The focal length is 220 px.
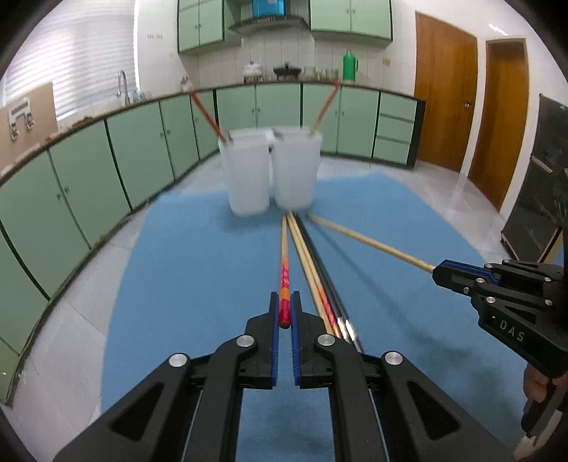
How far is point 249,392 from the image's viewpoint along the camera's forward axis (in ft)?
0.499

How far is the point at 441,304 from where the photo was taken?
20.7 centimetres

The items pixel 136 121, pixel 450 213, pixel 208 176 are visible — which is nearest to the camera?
pixel 136 121

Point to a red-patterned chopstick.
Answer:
(284, 270)

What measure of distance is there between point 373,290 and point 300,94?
206.0 centimetres

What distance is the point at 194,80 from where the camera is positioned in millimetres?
2074

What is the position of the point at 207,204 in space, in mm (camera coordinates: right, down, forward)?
(-142, -69, 381)

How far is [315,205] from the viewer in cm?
37.3

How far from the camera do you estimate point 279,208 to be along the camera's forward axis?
362 mm

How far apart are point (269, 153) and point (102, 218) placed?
133.3 cm

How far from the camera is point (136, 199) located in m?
1.274

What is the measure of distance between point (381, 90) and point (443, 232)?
6.137 feet

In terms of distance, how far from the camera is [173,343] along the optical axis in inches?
7.21

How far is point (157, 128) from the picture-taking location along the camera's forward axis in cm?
125.4

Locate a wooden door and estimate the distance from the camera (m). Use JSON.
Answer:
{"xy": [444, 100], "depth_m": 1.627}

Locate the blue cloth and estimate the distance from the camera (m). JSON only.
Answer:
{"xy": [185, 277], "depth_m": 0.249}

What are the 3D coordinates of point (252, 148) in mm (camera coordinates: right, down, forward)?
(-43, -125, 270)

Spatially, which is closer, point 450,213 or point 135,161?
point 135,161

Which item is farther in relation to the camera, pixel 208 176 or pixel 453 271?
pixel 208 176

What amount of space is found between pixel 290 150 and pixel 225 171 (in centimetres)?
9.7
